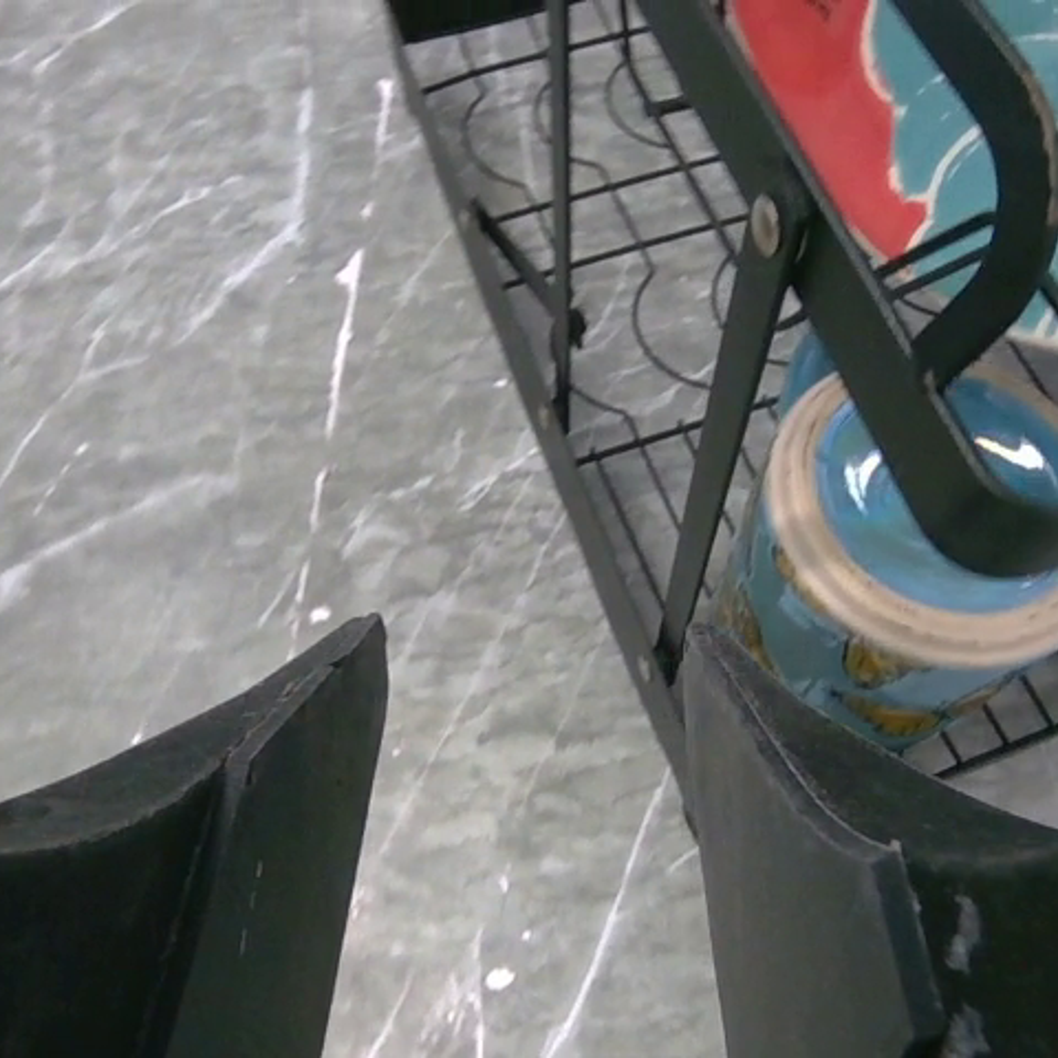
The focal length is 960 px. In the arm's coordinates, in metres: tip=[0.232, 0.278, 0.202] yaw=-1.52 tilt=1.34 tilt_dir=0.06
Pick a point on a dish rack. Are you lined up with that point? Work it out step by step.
Dish rack: pixel (657, 247)
Where the gripper would land if lowered straight down: (579, 839)
Error right in the image ≈ 0.036 m
Error up in the image ≈ 0.259 m
Image right, in the arm's axes = (cos(yaw), sin(yaw)) = (cos(-1.52), sin(-1.52)) = (0.051, -0.999)
Image up, in the arm's axes = (-sin(yaw), cos(yaw)) = (0.999, 0.051)
Move = error right * image right + error up * image up = 0.036 * (0.051, -0.999) + 0.259 * (0.999, 0.051) = (0.261, -0.023) m
Goal = tip + move = (0.232, 0.278) + (0.261, -0.023) = (0.493, 0.255) m
Length of the move = sqrt(0.261^2 + (-0.023)^2) = 0.262 m
Lined up (within 0.02 m)? 0.262 >= 0.02, so no
